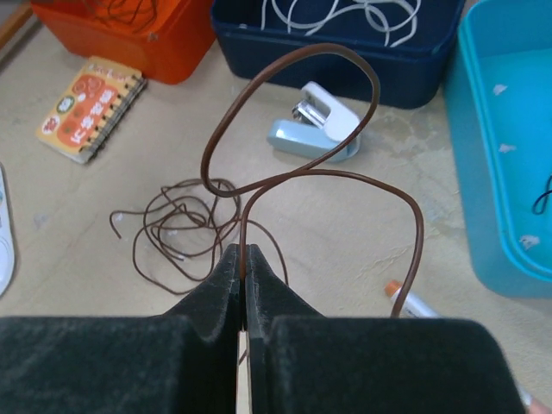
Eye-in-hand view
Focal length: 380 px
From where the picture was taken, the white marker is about 9.0 in away.
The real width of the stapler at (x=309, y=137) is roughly 2.0 in.
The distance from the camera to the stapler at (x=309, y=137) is 10.9 in.
